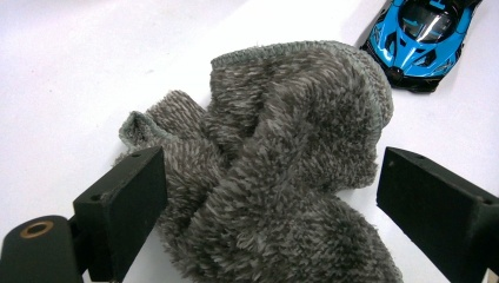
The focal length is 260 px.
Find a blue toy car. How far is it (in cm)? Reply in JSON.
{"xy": [413, 44], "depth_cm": 19.2}
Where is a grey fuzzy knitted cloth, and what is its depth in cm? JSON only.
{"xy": [265, 152], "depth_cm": 7.9}
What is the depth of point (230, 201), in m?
0.077
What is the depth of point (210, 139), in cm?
13.2
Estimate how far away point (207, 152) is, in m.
0.124
